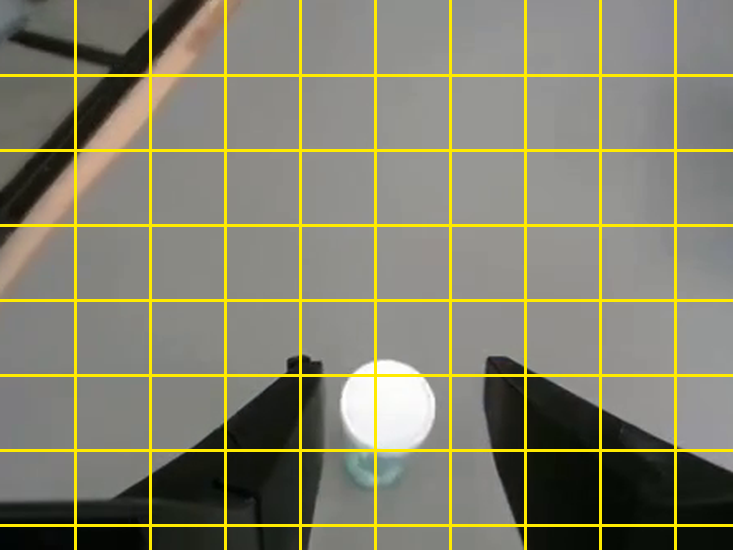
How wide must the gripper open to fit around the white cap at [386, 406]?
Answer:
approximately 2.9 cm
